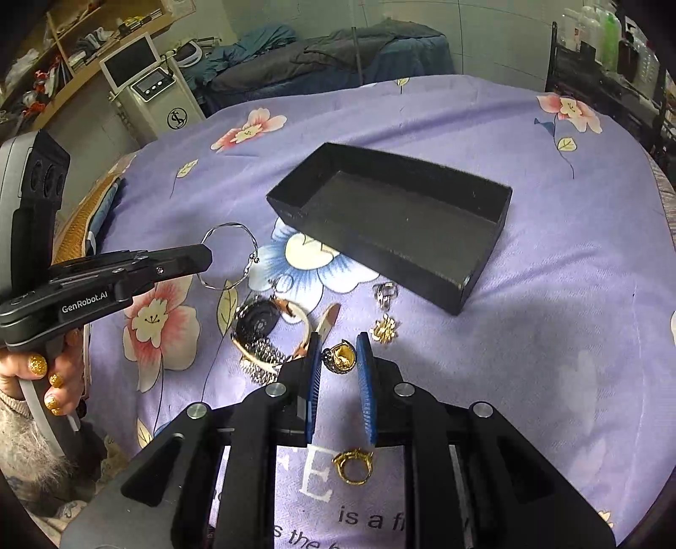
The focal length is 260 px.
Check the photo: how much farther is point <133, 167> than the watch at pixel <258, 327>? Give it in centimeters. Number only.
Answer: 38.0
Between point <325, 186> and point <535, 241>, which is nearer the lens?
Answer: point <535, 241>
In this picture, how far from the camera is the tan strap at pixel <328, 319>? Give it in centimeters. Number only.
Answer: 18.8
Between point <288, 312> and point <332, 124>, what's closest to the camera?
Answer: point <288, 312>
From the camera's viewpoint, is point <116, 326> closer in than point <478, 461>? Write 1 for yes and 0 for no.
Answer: 0
